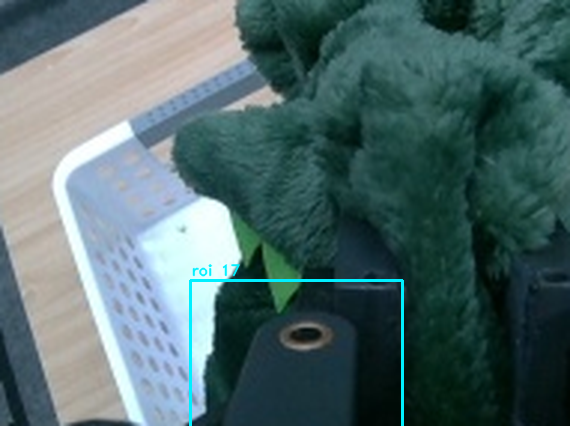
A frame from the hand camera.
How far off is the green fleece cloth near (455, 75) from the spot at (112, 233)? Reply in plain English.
It comes to 11.9 in.
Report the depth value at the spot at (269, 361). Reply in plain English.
Depth: 2.7 in.
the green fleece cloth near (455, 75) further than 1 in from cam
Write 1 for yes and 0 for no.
1
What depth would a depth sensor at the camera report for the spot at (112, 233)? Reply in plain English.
About 14.1 in from the camera.
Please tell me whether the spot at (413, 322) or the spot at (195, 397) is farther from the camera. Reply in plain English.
That would be the spot at (195, 397).
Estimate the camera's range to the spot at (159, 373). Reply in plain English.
Somewhere near 12.3 in.
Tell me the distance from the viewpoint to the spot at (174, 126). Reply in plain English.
I'd estimate 13.4 in.
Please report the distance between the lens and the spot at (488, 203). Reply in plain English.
3.2 in, roughly.
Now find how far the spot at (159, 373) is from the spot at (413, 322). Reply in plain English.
It's about 9.8 in.
